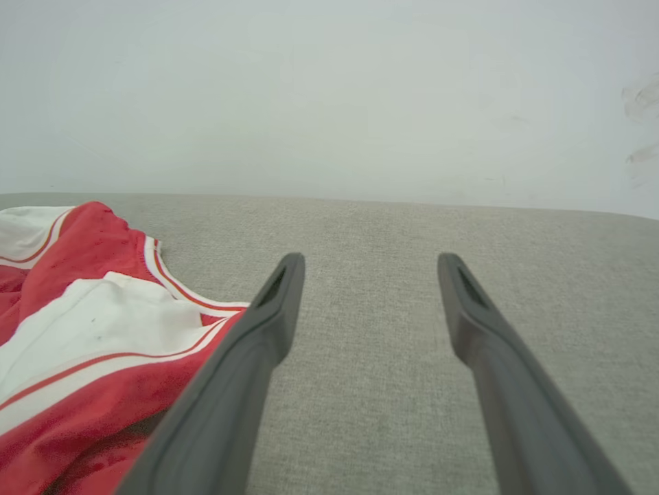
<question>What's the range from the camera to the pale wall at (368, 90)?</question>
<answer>~51.7 cm</answer>
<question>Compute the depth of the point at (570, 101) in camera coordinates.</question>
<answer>~45.6 cm</answer>
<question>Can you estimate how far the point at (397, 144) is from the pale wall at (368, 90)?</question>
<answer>~9.6 cm</answer>
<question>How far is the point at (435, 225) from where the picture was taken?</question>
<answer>~35.0 cm</answer>
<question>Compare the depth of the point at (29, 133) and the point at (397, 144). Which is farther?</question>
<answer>the point at (29, 133)</answer>
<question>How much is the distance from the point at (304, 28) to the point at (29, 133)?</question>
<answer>~60.2 cm</answer>
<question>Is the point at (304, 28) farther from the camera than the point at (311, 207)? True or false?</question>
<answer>true</answer>
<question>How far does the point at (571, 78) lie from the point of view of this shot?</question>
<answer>~44.2 cm</answer>
